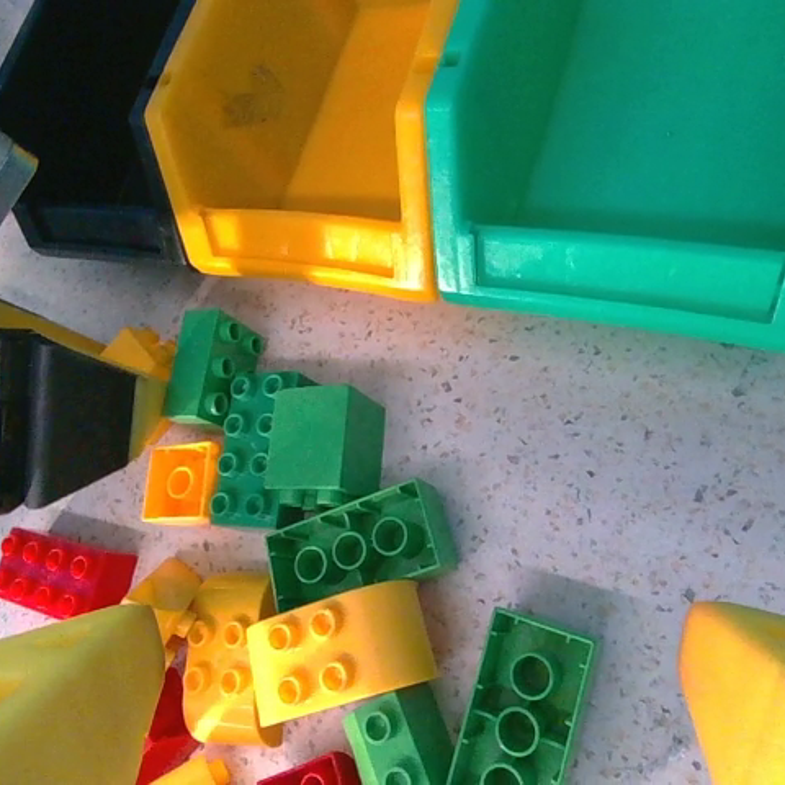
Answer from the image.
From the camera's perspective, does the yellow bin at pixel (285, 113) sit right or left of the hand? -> left
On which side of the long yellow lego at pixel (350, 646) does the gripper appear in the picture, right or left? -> right
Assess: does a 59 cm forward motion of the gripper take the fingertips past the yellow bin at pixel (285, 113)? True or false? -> true
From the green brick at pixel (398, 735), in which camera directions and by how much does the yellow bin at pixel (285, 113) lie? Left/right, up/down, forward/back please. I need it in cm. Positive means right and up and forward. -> [-5.5, 23.6, 10.9]
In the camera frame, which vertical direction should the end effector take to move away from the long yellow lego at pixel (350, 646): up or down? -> up
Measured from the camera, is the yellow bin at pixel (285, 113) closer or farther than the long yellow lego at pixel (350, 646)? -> farther
